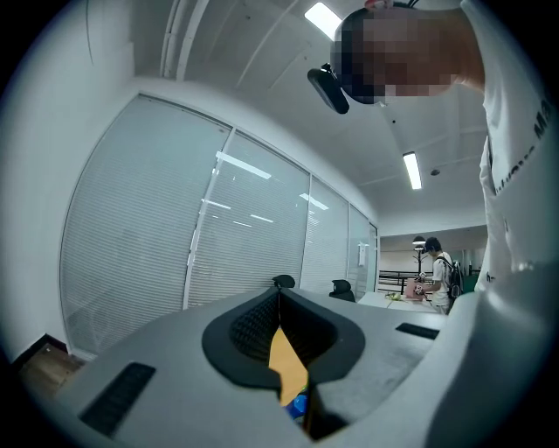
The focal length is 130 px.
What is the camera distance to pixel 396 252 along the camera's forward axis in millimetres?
3781

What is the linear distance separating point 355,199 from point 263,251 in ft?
7.86

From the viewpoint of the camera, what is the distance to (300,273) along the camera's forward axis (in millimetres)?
1427

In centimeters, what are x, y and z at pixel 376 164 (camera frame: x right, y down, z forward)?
(225.5, -138.5, 246.5)

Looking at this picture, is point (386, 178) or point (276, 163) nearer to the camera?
point (276, 163)

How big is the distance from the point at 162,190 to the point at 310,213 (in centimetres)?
152.0

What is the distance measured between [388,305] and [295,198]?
1.83 m

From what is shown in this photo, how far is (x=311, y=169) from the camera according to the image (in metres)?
1.75

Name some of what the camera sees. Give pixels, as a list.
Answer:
- distant person (437, 273)

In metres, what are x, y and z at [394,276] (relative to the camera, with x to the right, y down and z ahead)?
(3.420, 1.529, 2.973)

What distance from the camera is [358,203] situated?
103.05 inches

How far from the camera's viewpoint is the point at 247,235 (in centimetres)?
112.4

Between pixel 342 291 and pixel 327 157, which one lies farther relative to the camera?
pixel 327 157

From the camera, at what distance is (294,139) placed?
163.2 cm

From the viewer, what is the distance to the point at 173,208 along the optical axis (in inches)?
31.47

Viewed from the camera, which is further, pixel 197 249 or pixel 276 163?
pixel 276 163

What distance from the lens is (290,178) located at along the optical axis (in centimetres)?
148.7

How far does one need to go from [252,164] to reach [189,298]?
128.8cm
